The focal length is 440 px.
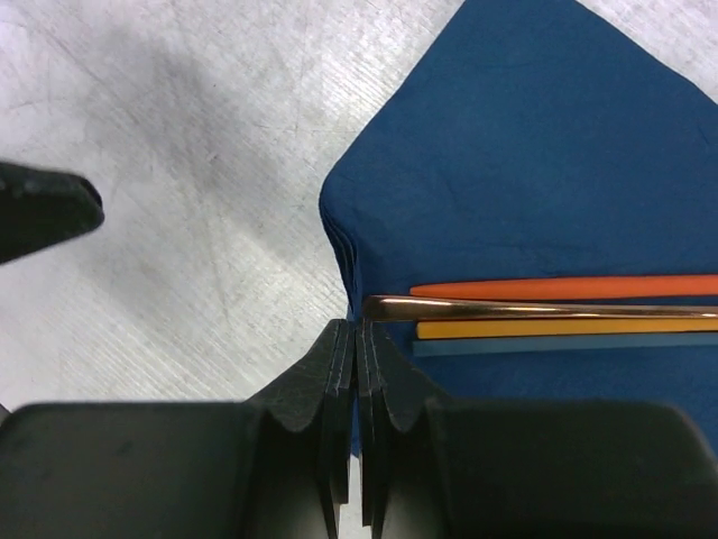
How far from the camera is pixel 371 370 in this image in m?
0.10

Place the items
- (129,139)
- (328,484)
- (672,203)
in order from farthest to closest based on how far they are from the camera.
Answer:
(129,139)
(672,203)
(328,484)

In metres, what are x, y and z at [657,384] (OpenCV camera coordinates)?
(0.121, 0.047, 0.175)

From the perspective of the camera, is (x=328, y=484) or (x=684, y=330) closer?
(x=328, y=484)

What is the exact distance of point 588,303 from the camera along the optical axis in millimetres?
177

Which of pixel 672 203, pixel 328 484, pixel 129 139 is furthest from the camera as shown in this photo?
pixel 129 139

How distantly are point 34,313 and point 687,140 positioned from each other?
12.16 inches

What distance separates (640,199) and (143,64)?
0.22m

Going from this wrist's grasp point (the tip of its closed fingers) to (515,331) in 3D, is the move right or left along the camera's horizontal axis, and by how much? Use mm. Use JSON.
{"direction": "right", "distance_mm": 67}

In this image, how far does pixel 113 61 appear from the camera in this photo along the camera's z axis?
0.20 metres

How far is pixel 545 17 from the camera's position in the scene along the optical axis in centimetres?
16.9

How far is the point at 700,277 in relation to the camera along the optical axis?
165 mm

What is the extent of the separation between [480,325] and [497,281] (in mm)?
19

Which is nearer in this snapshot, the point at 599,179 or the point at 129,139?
the point at 599,179

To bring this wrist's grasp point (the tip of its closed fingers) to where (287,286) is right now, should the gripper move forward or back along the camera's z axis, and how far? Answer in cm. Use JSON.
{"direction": "forward", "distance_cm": 5.2}

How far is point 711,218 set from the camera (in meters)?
0.17

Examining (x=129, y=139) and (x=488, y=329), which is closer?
(x=488, y=329)

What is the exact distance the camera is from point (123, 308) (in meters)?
0.22

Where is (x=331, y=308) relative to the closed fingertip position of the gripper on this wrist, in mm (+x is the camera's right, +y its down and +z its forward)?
(-8, -1, 50)

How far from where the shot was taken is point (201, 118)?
0.656ft

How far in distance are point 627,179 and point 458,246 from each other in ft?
0.23

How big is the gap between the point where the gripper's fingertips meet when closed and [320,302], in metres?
0.05

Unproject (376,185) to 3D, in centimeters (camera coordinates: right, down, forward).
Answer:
(0.8, -3.4, 18.6)

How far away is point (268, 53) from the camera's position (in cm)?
19.1

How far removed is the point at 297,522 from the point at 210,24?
20.5 cm

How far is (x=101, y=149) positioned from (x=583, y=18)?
21.8 centimetres

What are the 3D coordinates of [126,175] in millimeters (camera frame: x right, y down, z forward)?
(-111, -44, 210)
